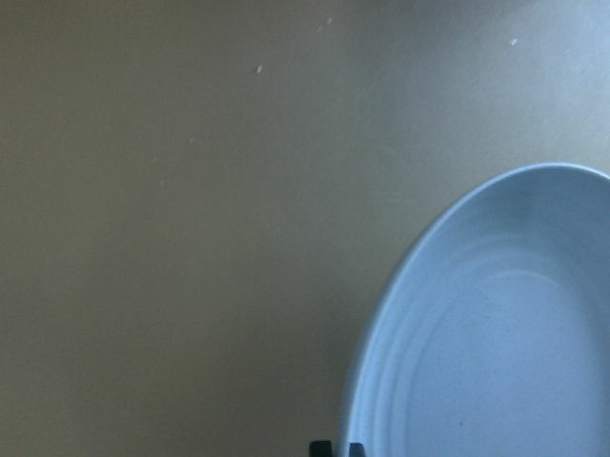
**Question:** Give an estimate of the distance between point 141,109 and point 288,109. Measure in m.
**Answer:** ~0.069 m

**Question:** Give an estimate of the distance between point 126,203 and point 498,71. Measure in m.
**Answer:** ~0.229 m

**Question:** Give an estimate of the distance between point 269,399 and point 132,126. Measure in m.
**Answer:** ~0.141 m

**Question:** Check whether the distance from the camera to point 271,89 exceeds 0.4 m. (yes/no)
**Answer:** No

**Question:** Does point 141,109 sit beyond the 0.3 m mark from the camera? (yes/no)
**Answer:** No

